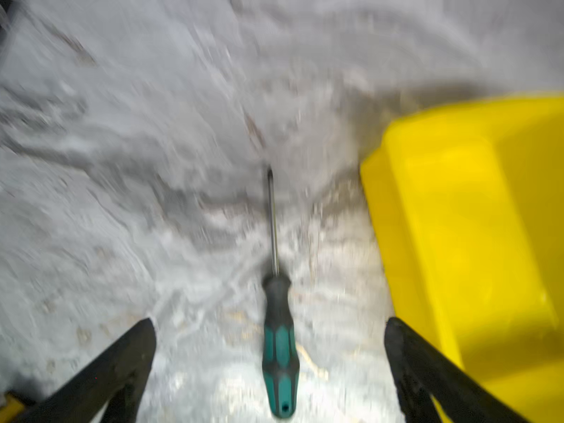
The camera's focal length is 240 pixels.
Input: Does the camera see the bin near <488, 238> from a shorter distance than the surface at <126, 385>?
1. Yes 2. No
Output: 2
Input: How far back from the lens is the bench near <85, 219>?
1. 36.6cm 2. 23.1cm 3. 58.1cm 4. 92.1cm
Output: 2
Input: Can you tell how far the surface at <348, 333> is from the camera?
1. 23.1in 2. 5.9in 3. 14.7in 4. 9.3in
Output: 4
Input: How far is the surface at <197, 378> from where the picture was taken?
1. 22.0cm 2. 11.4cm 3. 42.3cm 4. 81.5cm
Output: 1
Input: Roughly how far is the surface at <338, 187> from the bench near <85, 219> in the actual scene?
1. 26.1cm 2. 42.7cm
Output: 1
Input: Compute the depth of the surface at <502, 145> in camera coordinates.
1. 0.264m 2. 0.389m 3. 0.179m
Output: 1
